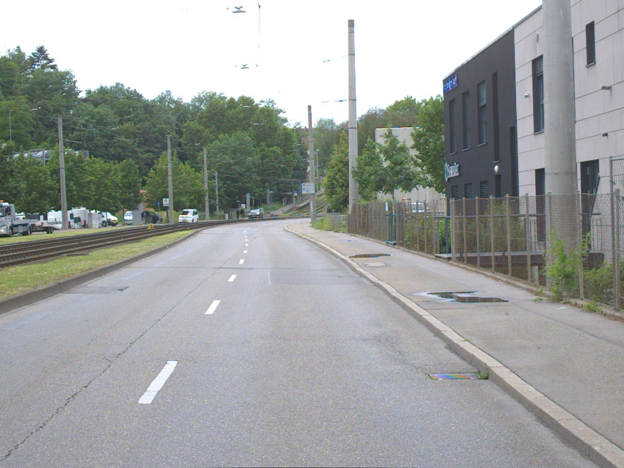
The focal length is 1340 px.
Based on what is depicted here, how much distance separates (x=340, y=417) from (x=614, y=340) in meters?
5.66

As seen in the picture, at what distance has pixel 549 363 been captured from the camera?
13047mm

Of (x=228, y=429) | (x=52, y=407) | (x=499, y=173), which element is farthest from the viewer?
(x=499, y=173)

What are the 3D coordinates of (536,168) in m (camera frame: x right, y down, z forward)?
(7.34, -2.13, 43.75)

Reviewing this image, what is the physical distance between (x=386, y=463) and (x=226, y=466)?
976 mm

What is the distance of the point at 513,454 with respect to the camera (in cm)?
868

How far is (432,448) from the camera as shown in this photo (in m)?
8.88

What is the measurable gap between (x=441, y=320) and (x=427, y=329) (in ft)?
0.96

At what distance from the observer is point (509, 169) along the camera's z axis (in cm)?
4867

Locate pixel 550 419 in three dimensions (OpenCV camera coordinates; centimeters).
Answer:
(179, 138, 1002)

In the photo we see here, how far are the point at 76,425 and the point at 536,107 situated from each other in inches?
1401

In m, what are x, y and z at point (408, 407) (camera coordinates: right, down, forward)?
(0.77, 1.38, 10.68)

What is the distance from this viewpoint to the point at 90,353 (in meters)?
14.3

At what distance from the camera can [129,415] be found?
1001cm

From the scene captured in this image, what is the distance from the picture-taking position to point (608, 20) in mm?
33768

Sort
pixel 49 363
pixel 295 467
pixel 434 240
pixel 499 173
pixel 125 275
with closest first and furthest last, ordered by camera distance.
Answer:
1. pixel 295 467
2. pixel 49 363
3. pixel 125 275
4. pixel 434 240
5. pixel 499 173

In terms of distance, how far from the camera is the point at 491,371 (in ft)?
43.4

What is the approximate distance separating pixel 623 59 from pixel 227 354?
823 inches

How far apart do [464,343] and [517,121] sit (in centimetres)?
3253

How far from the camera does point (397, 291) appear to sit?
25.0 metres

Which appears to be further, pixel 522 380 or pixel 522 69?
pixel 522 69

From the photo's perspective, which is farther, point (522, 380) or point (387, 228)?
point (387, 228)

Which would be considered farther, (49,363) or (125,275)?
(125,275)
